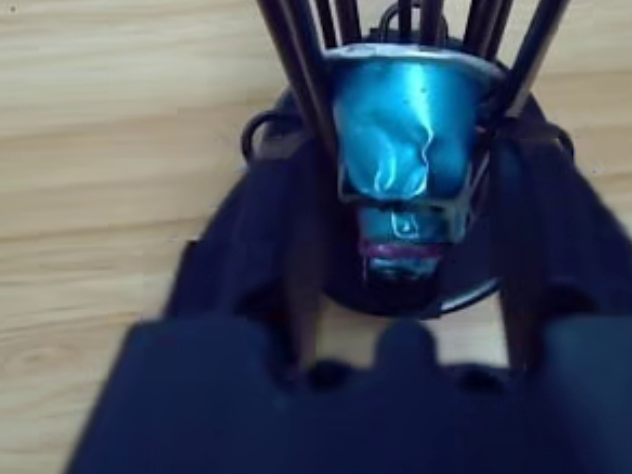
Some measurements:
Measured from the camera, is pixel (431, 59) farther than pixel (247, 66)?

No

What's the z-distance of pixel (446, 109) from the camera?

106 mm

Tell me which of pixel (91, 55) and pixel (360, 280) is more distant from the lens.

Pixel (91, 55)

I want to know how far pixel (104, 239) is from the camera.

250 mm

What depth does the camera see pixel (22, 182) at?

257 mm

